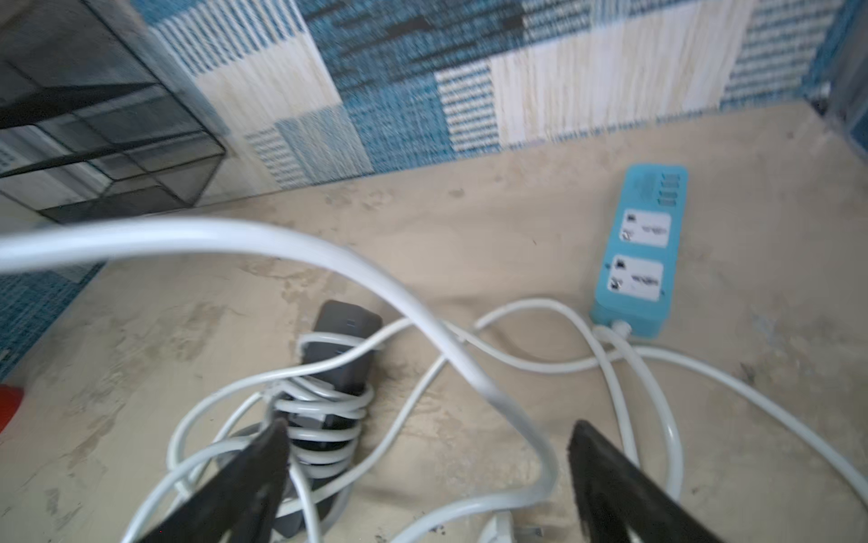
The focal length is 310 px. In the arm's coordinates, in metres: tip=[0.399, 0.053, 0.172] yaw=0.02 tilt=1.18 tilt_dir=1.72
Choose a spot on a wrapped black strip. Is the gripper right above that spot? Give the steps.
Wrapped black strip: at (348, 324)
Spot straight below the gripper: (500, 499)
Offset right in the picture ≈ -0.108 m
Offset up in the picture ≈ 0.113 m
Picture right, in the arm's axes = (cos(yaw), sin(yaw)) = (cos(0.02), sin(0.02)) = (1.000, 0.020)
Picture up, in the arm's axes = (-sin(yaw), cos(yaw)) = (-0.020, 1.000)
Move = offset right * picture right + offset up * picture up = -0.108 * (1.000, 0.020) + 0.113 * (-0.020, 1.000) = (-0.110, 0.111) m
Target = tip + move = (0.399, 0.053) + (-0.110, 0.111) = (0.289, 0.164) m
Length of the move = sqrt((-0.110)^2 + 0.111^2) = 0.156 m
Lined up (within 0.02 m)? 0.156 >= 0.02, so no
